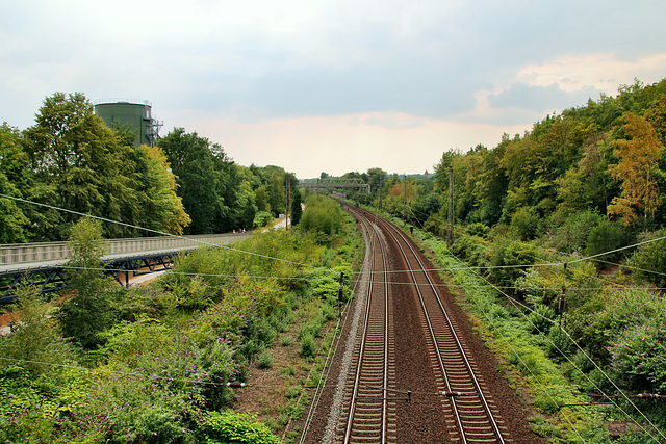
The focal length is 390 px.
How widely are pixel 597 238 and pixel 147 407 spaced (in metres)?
25.2

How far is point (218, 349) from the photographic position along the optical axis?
13.2 m

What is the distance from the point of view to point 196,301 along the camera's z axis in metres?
20.5

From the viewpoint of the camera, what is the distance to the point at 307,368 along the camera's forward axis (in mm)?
15375

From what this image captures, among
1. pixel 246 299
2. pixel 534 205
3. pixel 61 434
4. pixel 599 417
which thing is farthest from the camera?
pixel 534 205

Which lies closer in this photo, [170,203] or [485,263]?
[485,263]

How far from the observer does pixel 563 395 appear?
1282 centimetres

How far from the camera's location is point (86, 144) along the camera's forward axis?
2898 centimetres

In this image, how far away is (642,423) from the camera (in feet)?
37.9

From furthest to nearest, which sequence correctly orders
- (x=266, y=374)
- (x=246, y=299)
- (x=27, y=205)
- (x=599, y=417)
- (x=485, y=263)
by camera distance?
(x=485, y=263) > (x=27, y=205) > (x=246, y=299) > (x=266, y=374) > (x=599, y=417)

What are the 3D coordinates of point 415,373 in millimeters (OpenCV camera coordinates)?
(3079, 5654, 14477)

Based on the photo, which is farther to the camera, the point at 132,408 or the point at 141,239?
the point at 141,239

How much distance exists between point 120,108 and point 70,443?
64.3 meters

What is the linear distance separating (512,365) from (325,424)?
8173mm

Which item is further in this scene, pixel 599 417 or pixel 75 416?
pixel 599 417

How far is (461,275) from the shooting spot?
2916 centimetres

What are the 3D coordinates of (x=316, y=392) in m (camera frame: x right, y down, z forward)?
(-0.55, 5.77, 13.16)

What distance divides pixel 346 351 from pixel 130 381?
8.69 m

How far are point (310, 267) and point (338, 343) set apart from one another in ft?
38.1

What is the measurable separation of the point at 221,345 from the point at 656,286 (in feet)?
65.6

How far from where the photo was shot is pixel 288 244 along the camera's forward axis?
34.4 meters

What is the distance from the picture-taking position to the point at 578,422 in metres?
11.6

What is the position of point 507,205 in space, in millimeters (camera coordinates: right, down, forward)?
(18540, -1771, 41375)
